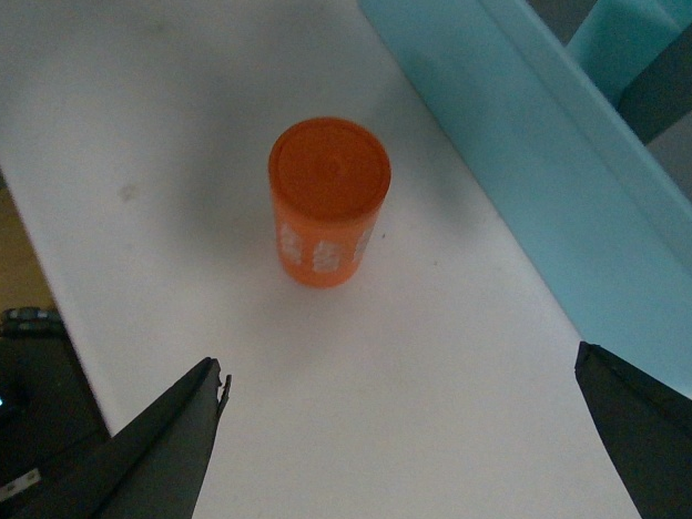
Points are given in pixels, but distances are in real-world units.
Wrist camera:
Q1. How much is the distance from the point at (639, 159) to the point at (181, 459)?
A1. 16 cm

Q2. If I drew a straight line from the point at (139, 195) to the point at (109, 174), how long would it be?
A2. 2 cm

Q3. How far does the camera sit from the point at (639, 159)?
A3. 15 cm

